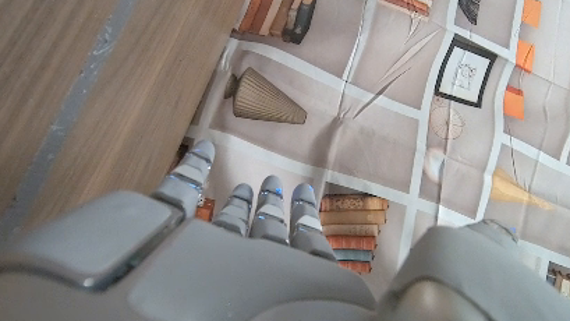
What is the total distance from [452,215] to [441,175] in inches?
2.58

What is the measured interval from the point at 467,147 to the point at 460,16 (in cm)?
24.1

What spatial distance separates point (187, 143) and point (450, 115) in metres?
0.462

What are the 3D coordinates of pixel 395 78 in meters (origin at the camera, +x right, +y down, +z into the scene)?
(0.202, -0.137, 0.556)

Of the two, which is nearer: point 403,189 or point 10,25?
point 10,25

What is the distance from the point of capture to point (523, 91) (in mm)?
584

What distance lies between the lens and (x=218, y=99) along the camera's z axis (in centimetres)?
49.2

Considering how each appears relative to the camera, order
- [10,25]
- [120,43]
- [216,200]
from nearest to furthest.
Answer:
[10,25]
[120,43]
[216,200]

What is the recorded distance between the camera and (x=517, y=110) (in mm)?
572

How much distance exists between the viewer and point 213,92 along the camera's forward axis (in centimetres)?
49.4

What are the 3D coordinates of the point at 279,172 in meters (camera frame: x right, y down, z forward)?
(-0.008, 0.018, 0.505)

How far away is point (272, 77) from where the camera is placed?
512 millimetres

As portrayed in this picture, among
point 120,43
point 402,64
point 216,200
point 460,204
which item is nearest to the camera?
point 120,43

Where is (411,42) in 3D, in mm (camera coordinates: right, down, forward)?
(235, -200, 561)

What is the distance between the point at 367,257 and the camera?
0.491 meters

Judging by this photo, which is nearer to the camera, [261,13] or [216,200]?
[216,200]

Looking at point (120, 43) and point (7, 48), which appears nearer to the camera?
point (7, 48)

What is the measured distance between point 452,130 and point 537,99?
20.9cm

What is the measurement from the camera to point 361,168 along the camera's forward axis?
20.01 inches

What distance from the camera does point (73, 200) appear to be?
25.4 centimetres

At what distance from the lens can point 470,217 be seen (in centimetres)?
51.8

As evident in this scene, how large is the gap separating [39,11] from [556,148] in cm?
77.0

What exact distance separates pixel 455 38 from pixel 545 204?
0.339 meters
